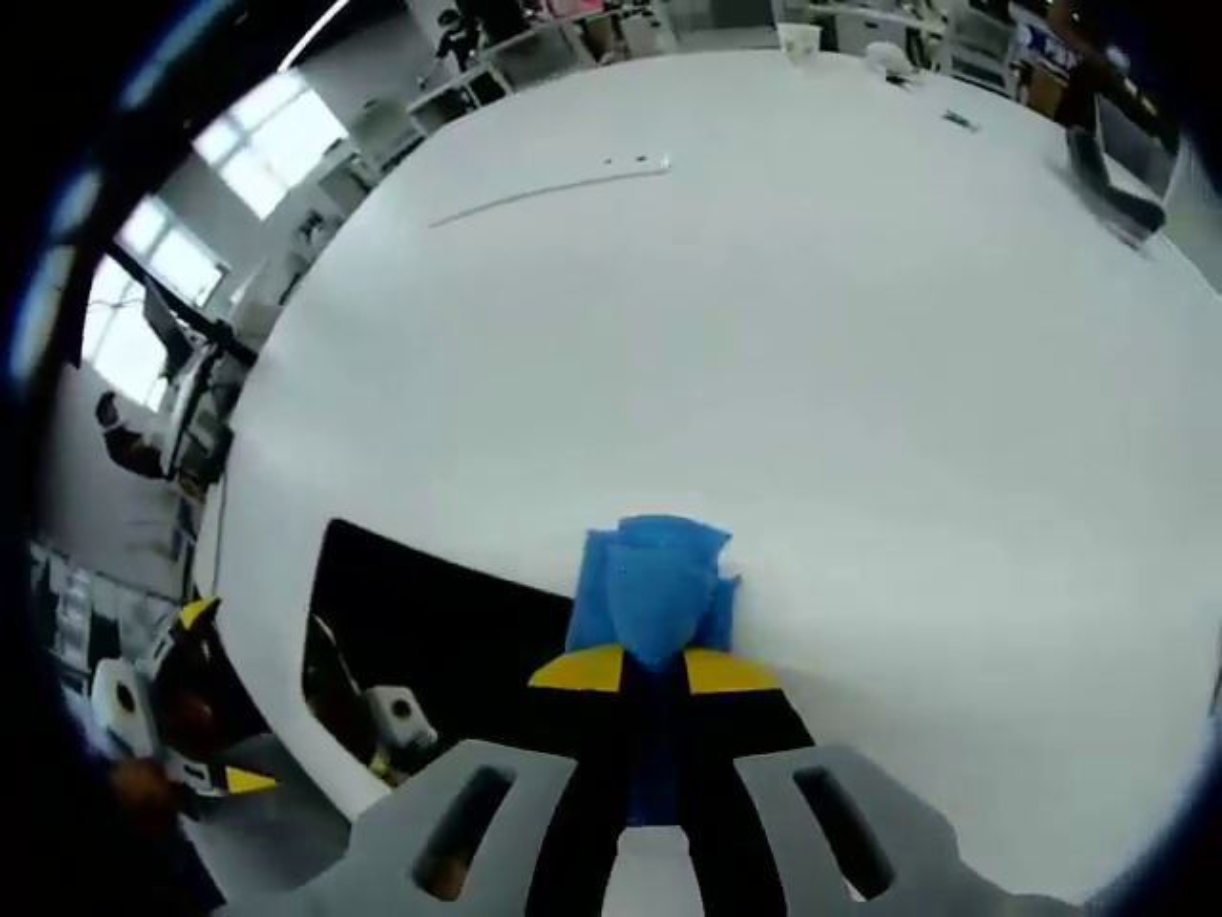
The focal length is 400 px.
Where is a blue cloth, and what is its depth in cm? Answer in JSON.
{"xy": [655, 597], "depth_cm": 10.4}
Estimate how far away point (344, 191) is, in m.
2.768
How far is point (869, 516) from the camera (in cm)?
15.4
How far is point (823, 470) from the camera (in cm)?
16.7
